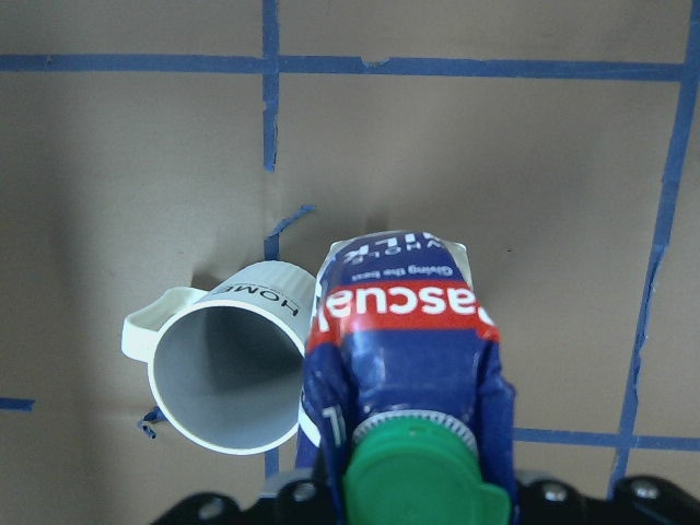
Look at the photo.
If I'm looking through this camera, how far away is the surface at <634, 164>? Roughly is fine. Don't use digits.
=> thirty centimetres
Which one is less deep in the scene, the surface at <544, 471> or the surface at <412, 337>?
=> the surface at <412, 337>
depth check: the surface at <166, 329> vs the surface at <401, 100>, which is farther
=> the surface at <401, 100>
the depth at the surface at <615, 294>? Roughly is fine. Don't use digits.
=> thirty-two centimetres
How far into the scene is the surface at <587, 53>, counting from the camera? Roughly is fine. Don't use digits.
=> twenty-nine centimetres
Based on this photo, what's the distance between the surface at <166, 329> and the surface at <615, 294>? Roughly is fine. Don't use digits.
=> twenty-seven centimetres
